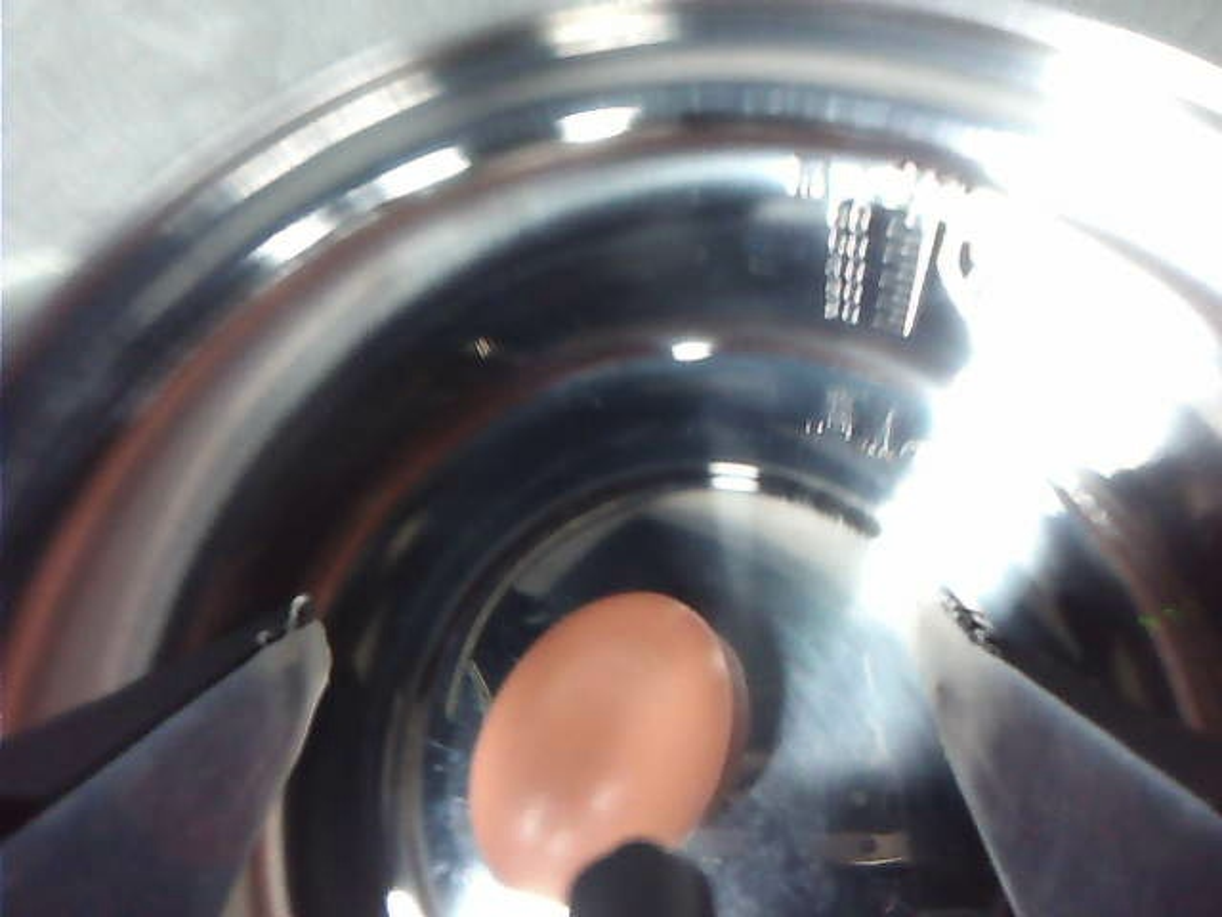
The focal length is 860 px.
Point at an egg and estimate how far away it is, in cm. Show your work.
Location: (604, 747)
Edges: (485, 863), (716, 632)
Apparent size = sqrt((716 - 485)^2 + (863 - 632)^2) = 327 px
Real size ≈ 5.6 cm
Distance = focal length * real size / apparent size = 860 * 5.6 / 327 = 14.7 cm
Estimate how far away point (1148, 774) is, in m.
0.085
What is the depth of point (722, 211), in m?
0.152
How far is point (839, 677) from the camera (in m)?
0.195
